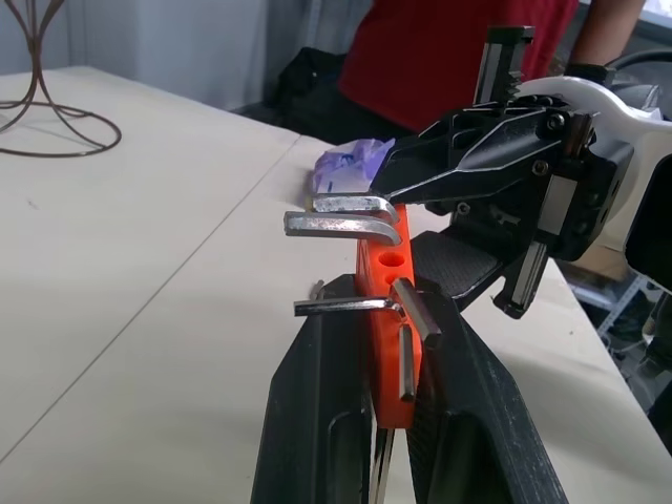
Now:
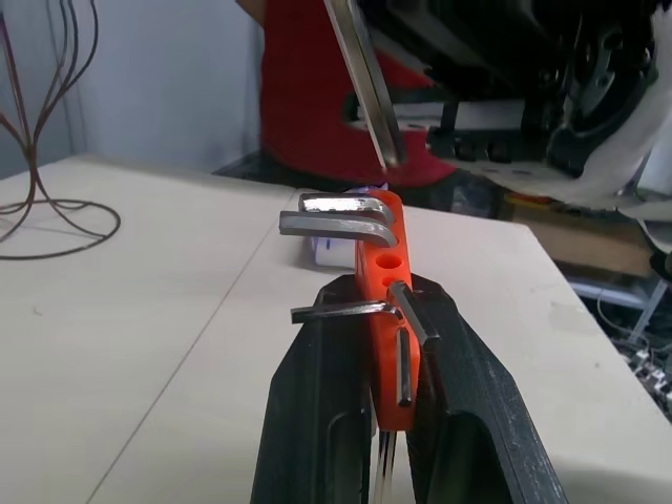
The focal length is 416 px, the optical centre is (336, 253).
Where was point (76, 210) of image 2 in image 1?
[76, 118]
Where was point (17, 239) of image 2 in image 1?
[14, 135]
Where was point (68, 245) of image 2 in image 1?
[66, 149]
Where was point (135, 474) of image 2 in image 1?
[127, 361]
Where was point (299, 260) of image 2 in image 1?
[299, 200]
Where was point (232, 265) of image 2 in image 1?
[233, 193]
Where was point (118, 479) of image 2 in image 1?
[109, 363]
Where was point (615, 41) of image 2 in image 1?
moved
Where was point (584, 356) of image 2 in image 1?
[560, 324]
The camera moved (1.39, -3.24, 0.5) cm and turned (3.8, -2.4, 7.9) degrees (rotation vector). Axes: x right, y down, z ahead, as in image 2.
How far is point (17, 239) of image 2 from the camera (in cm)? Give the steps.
Match in image 1: (14, 135)
Lens distortion: too large to triangulate
Estimated depth ≈ 42.9 cm
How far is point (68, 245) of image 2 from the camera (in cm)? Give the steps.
Match in image 1: (66, 149)
Lens distortion: small
With the camera's turn undone = (66, 149) rotated by (-3.8, 2.4, -7.9) degrees = (84, 215)
Disparity in y = 215 − 245 = -30 px
Pixels from centre = 215 − 253 = -38 px
Depth = (focal length × move down − pixels from centre × move ahead) ÷ disparity = (416 × (-3.24) − (-38) × 0.5) ÷ (-30) = (-1347.84 − (-19)) ÷ (-30) = -1328.84 ÷ (-30) = 44.3 cm
